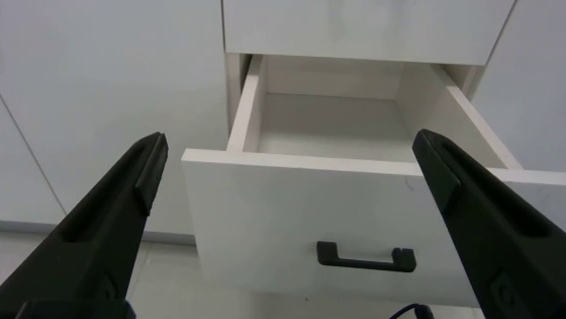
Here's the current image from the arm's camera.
Prompt: What is the distance between the camera and the surface at (x=525, y=188)? Reply in plain English.
Response: About 10.7 inches.

Prompt: camera to the surface at (x=106, y=19) distance pls
Reply in plain English.
Response: The camera is 18.6 inches from the surface at (x=106, y=19).

Prompt: How far off is the surface at (x=106, y=19) from the surface at (x=525, y=188)? Reply in plain English.
Response: My estimate is 21.3 inches.

Prompt: How far into the scene is the surface at (x=189, y=157), counting from the camera? Reply in plain English.
Response: 11.0 inches.

Prompt: What is the direct line distance between the surface at (x=207, y=116) and the surface at (x=189, y=157)? Reply in plain English.
Response: I'd say 11.6 inches.

Prompt: Find the distance between the surface at (x=184, y=30) and the camera. Reply in plain English.
Response: That's 18.8 inches.

